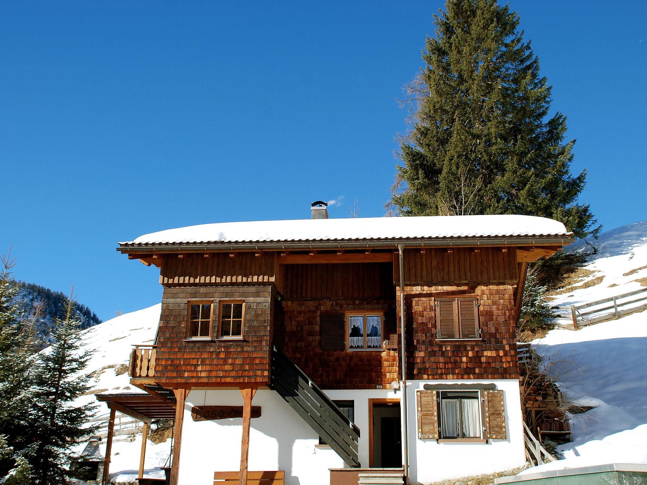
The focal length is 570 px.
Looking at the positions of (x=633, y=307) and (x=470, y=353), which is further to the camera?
(x=633, y=307)

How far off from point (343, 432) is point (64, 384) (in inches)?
363

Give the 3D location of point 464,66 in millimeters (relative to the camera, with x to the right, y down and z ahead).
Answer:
(8346, -10421, 33438)

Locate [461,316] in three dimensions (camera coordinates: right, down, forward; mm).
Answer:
(3667, 1965, 14992)

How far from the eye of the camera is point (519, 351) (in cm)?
1736

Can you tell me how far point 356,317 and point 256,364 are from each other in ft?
11.3

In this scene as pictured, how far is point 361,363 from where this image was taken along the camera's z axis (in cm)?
1573

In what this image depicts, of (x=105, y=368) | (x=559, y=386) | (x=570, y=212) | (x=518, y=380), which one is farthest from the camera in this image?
(x=105, y=368)

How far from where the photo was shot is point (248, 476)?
14539 mm

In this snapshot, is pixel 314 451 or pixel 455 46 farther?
pixel 455 46

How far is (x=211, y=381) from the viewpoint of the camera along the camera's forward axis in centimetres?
1440

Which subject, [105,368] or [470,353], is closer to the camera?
[470,353]

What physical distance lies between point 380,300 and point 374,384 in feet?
7.89

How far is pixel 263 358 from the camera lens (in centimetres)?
1444

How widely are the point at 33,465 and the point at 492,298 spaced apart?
1355 centimetres

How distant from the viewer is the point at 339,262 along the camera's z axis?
15.7 metres

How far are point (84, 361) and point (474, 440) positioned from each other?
1228 centimetres

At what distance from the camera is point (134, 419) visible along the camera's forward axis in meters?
30.0

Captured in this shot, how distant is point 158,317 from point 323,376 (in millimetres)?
42880

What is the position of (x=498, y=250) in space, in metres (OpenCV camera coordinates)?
(4.75, 0.23, 15.30)

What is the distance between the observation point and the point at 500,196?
100 feet

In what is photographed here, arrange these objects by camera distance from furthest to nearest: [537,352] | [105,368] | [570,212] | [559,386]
[105,368], [570,212], [537,352], [559,386]

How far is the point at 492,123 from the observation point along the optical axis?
31125mm
